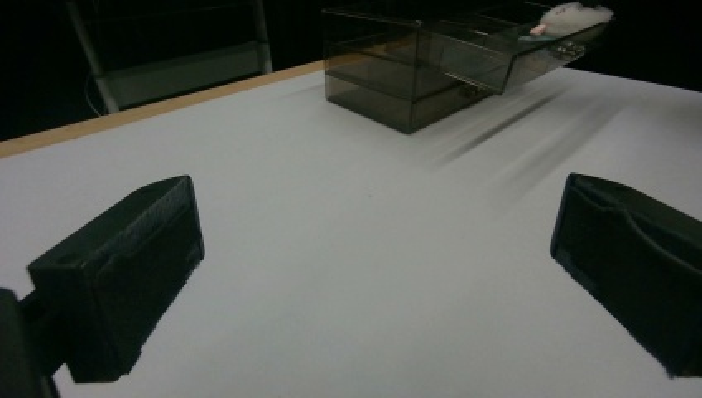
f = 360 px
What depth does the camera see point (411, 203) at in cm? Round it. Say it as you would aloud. twenty-seven centimetres
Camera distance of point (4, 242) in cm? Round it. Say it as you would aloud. twenty-four centimetres
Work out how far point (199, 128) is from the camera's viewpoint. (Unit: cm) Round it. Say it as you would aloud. thirty-nine centimetres
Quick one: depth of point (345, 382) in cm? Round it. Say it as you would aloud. sixteen centimetres
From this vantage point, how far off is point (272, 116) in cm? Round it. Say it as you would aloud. forty-one centimetres
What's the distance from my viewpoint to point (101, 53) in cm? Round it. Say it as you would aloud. one hundred fifty-two centimetres
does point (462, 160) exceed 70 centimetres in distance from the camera no
